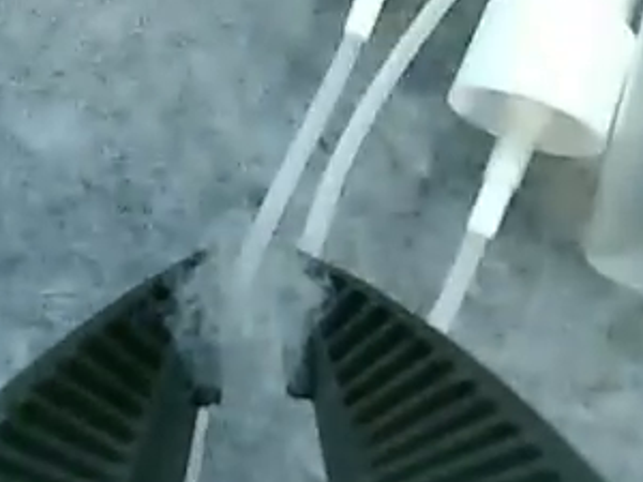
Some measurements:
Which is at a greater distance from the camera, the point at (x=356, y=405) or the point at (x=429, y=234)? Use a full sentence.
From the camera's viewpoint, the farther of the point at (x=356, y=405) and the point at (x=429, y=234) is the point at (x=429, y=234).

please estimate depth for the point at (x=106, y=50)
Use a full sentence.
Relative to the camera, the point at (x=106, y=50) sits at a depth of 0.16m.

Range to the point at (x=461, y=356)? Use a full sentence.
In this image, the depth of the point at (x=461, y=356) is roughly 0.11m.

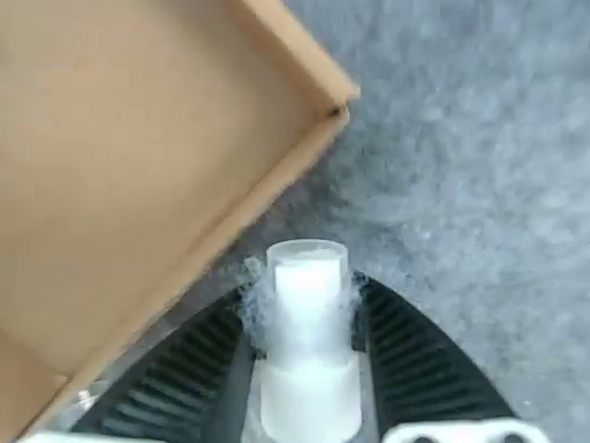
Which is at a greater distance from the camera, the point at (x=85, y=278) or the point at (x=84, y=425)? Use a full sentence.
From the camera's viewpoint, the farther of the point at (x=85, y=278) and the point at (x=84, y=425) is the point at (x=85, y=278).

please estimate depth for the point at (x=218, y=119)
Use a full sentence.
Relative to the camera, the point at (x=218, y=119) sits at a depth of 0.16m.

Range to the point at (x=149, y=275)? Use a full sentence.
In this image, the depth of the point at (x=149, y=275) is roughly 0.17m.

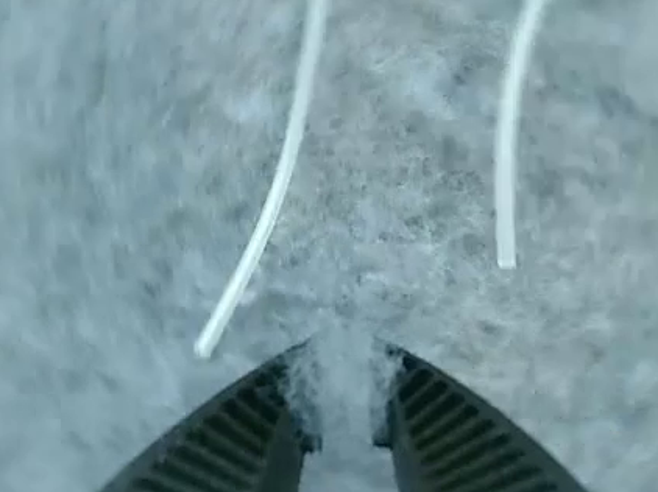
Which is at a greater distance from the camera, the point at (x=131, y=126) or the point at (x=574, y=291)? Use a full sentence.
From the camera's viewpoint, the farther of the point at (x=131, y=126) and the point at (x=574, y=291) is the point at (x=131, y=126).

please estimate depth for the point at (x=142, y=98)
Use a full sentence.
Relative to the camera, the point at (x=142, y=98) sits at a depth of 0.17m.

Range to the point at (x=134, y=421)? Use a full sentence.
In this image, the depth of the point at (x=134, y=421) is roughly 0.16m.

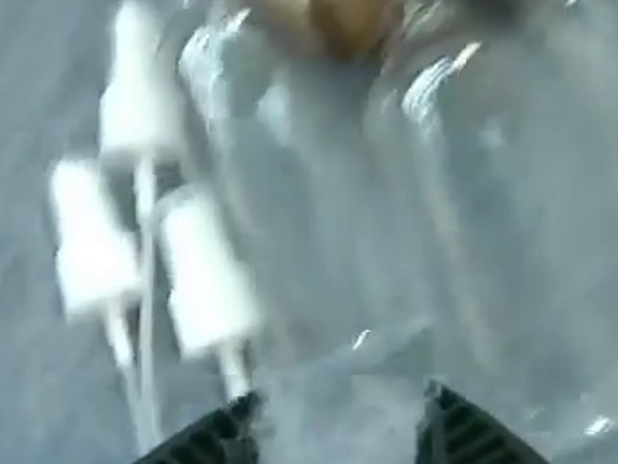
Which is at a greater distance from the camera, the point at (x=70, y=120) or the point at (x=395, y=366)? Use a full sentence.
From the camera's viewpoint, the farther of the point at (x=70, y=120) and the point at (x=395, y=366) is the point at (x=70, y=120).

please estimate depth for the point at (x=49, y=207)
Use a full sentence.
Relative to the camera, the point at (x=49, y=207) sits at a depth of 0.24m.

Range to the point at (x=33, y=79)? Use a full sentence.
In this image, the depth of the point at (x=33, y=79) is roughly 0.24m.

